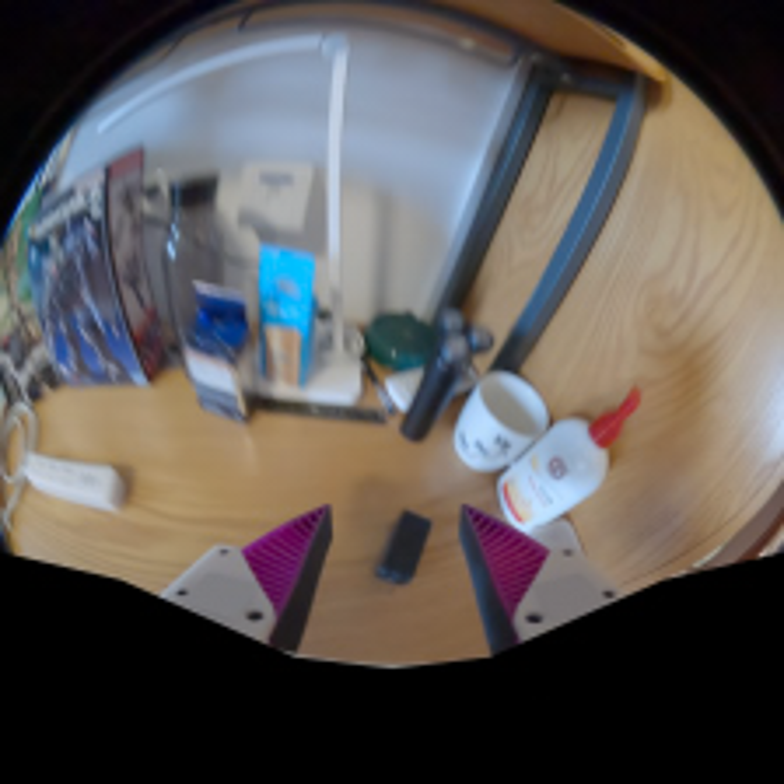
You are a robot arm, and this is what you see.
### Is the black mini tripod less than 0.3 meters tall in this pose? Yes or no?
yes

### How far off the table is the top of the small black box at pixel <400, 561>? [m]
0.041 meters

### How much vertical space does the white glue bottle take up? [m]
0.168 meters

